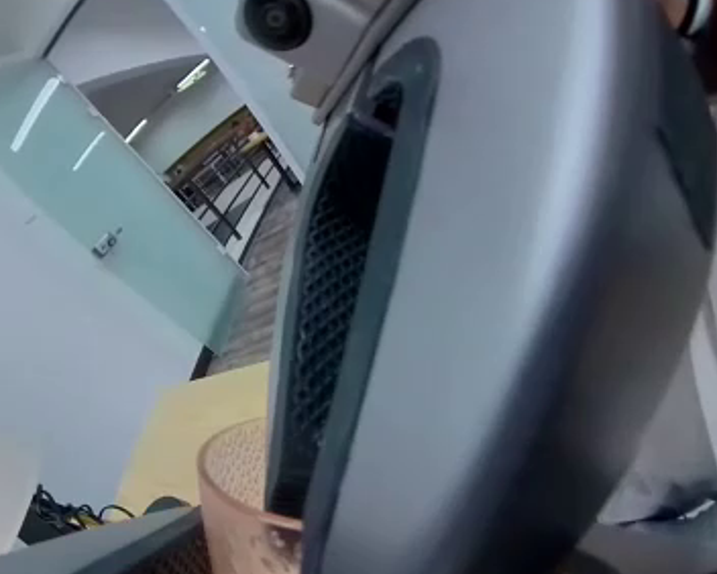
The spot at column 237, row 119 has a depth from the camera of 11.2 feet.
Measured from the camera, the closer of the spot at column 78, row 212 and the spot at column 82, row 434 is the spot at column 82, row 434.
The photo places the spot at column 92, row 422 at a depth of 3.4 feet.
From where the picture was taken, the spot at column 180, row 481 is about 1.2 feet away.
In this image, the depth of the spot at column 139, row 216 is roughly 5.8 feet.
